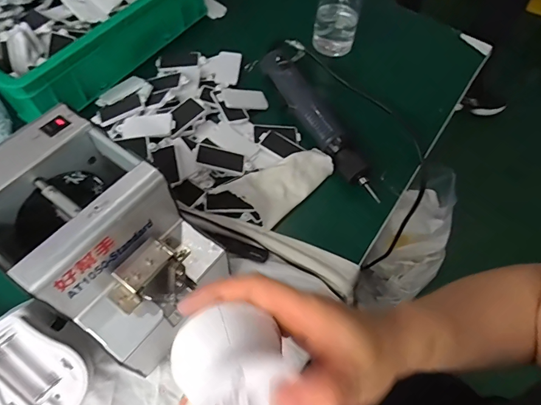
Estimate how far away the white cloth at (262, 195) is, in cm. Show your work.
Edge pixels: (209, 211), (332, 159)
Actual size across the view ≈ 16.1 cm
Size in the image = sqrt((332 - 209)^2 + (211 - 159)^2) = 134 px
Focal length ≈ 370 px
Depth = focal length * actual size / size in the image = 370 * 16.1 / 134 = 44.5 cm
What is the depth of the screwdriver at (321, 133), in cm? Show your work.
Edge pixels: (266, 55), (380, 202)
Actual size across the view ≈ 24.4 cm
Size in the image = sqrt((380 - 266)^2 + (202 - 55)^2) = 186 px
Depth = focal length * actual size / size in the image = 370 * 24.4 / 186 = 48.5 cm
